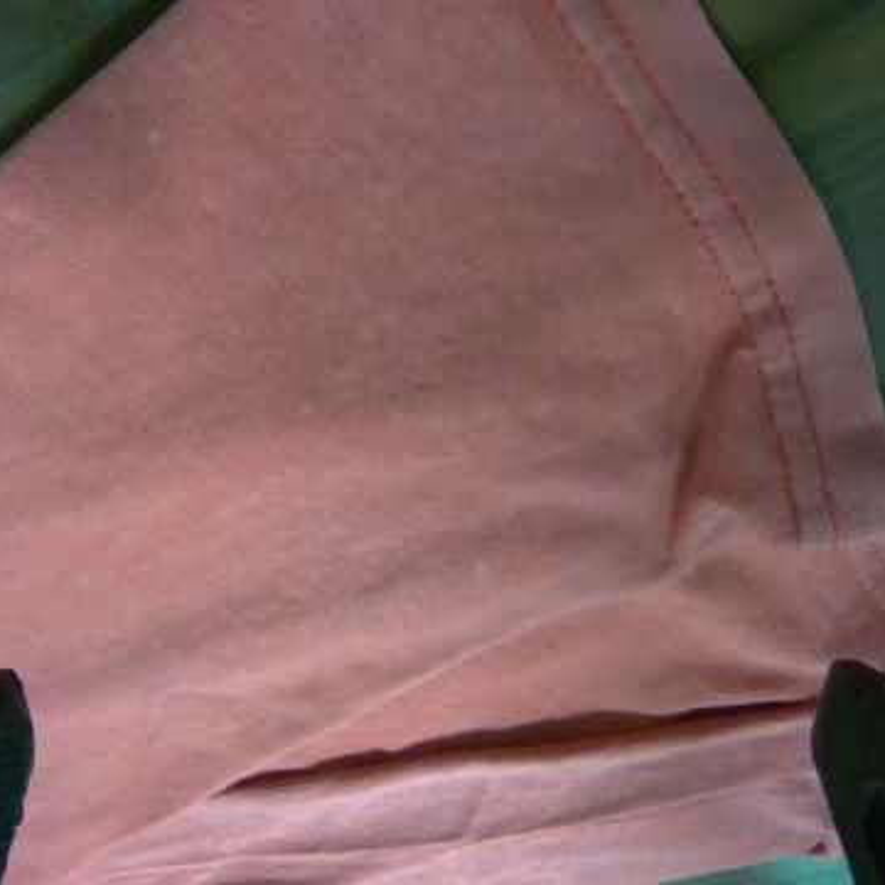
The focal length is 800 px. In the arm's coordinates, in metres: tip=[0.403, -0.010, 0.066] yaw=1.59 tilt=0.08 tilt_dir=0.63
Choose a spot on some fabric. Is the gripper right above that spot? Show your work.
Fabric: at (338, 431)
Going straight down, the gripper lands at: (399, 429)
Gap right in the image ~ -0.013 m
Gap up in the image ~ -0.001 m
Image right, in the arm's axes = (cos(yaw), sin(yaw)) = (cos(1.59), sin(1.59)) = (-0.019, 1.000)
Image up, in the arm's axes = (-sin(yaw), cos(yaw)) = (-1.000, -0.019)
Move = gap right * image right + gap up * image up = -0.013 * (-0.019, 1.000) + (-0.001) * (-1.000, -0.019) = (0.001, -0.013) m
New position = tip + move = (0.403, -0.010) + (0.001, -0.013) = (0.404, -0.023) m
Distance to move = sqrt(0.001**2 + (-0.013)**2) = 0.013 m
Lined up (within 0.02 m)? 0.013 < 0.02, so yes
